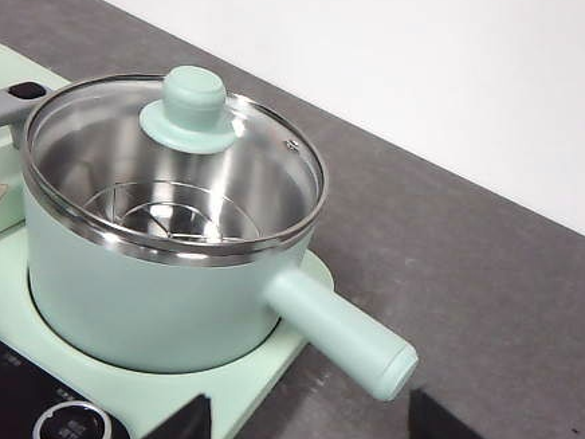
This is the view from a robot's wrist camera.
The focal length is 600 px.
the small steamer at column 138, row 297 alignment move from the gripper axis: left: 8 centimeters, down: 4 centimeters
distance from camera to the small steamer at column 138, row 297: 29 centimeters
